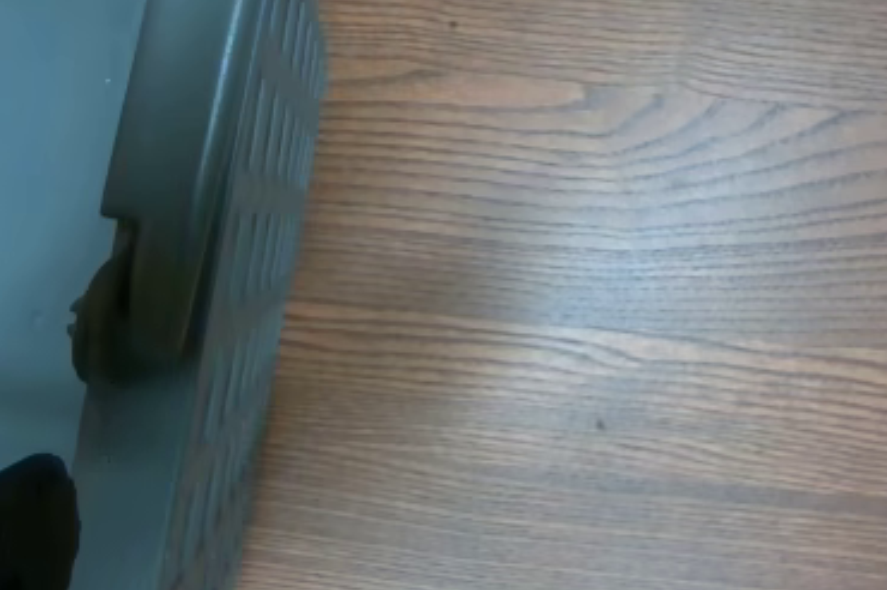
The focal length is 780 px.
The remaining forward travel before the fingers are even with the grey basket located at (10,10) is 32.4 centimetres.
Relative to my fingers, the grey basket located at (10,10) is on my left.
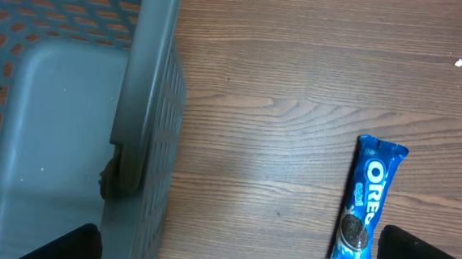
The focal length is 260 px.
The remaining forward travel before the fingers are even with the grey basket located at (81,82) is 31.3 centimetres.
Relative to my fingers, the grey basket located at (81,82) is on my left.
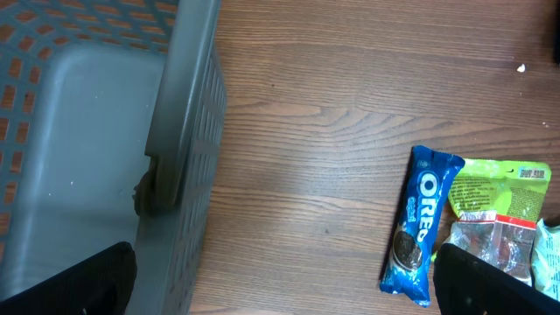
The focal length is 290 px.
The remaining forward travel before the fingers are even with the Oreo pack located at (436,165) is 25.3 centimetres.
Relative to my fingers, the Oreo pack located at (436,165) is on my right.
